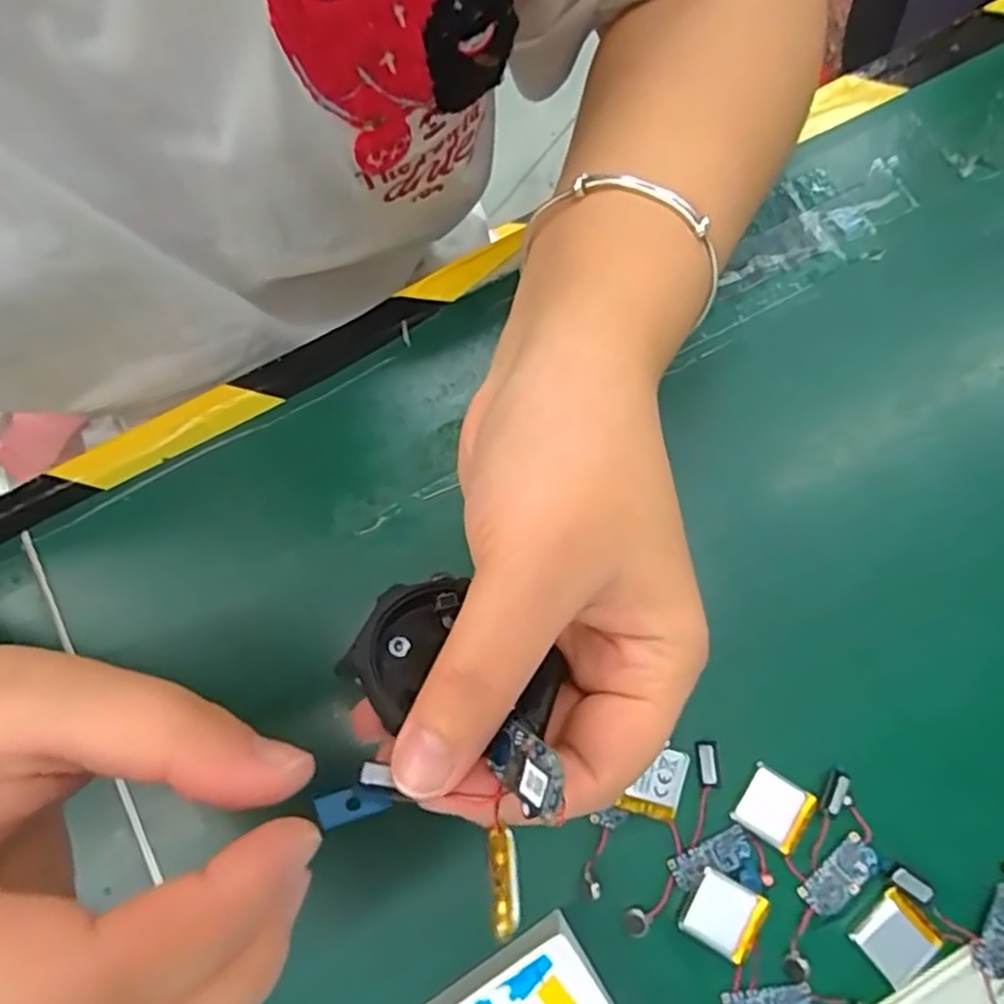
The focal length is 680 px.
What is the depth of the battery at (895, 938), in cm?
22.0
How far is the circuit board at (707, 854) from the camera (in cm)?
22.7
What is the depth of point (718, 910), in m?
0.219
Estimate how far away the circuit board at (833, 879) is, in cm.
22.6
